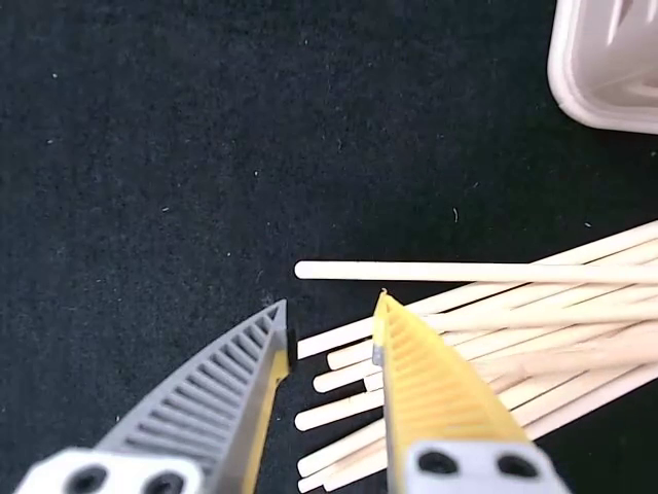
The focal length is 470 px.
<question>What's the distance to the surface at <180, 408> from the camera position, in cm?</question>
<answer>around 8.8 centimetres</answer>
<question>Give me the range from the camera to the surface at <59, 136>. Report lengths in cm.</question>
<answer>around 15.1 centimetres</answer>
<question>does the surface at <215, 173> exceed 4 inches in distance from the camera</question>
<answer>yes</answer>
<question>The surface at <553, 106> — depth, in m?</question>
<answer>around 0.144 metres</answer>
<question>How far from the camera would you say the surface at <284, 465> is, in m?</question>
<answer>around 0.162 metres</answer>
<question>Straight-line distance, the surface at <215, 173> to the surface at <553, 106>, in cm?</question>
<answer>around 10.7 centimetres</answer>
